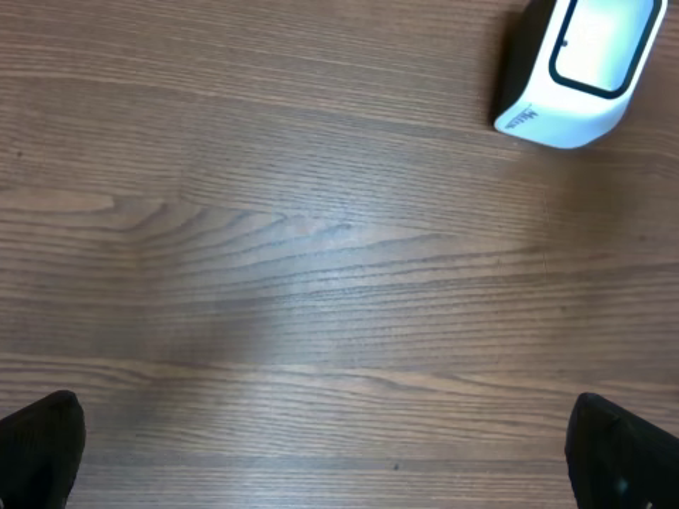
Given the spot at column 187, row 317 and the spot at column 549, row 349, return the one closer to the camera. the spot at column 187, row 317
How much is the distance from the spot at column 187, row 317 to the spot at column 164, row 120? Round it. 15 centimetres
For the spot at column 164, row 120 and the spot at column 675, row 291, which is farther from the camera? the spot at column 675, row 291
